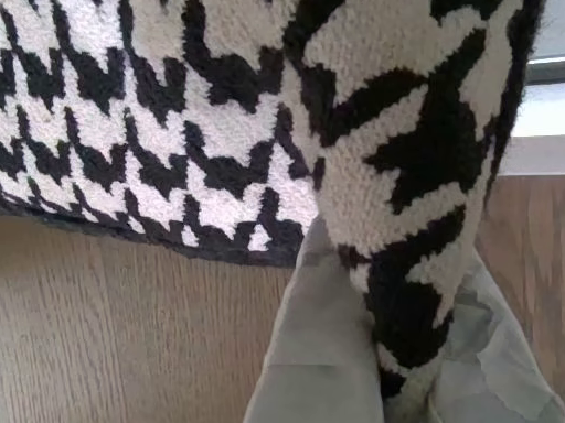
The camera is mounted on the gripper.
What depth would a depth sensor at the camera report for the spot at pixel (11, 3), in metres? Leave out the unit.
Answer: 0.13
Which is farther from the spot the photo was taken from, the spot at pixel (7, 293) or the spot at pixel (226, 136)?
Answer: spot at pixel (7, 293)
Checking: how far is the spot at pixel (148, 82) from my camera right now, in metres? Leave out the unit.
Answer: 0.12
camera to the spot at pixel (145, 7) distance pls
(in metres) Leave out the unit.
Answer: 0.11
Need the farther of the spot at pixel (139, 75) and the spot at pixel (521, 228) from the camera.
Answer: spot at pixel (521, 228)
